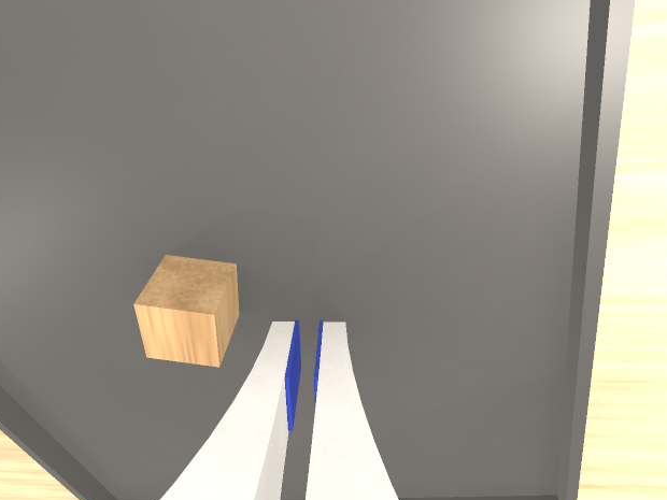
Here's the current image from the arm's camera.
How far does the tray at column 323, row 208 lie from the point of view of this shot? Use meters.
Approximately 0.110 meters.
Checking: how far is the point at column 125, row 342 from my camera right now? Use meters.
Approximately 0.148 meters.
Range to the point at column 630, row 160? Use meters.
Approximately 0.099 meters.
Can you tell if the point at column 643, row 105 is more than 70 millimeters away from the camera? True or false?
True.
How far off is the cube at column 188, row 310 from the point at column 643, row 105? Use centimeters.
Approximately 10.7 centimeters.
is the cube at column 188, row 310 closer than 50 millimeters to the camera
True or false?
False.
